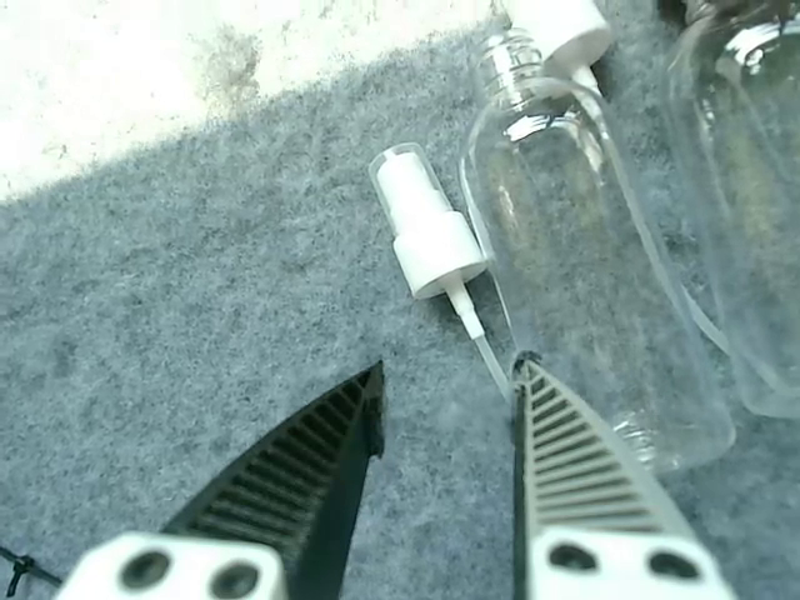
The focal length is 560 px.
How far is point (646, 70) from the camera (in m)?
0.16
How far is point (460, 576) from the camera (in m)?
0.16
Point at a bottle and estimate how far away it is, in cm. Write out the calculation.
Pixel: (584, 280)
Edge pixels: (497, 287), (649, 229)
Apparent span = sqrt((649 - 497)^2 + (287 - 229)^2) = 163 px
Actual span: about 4.4 cm
Distance = focal length * actual span / apparent span = 560 * 4.4 / 163 = 15.1 cm
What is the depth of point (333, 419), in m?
0.12
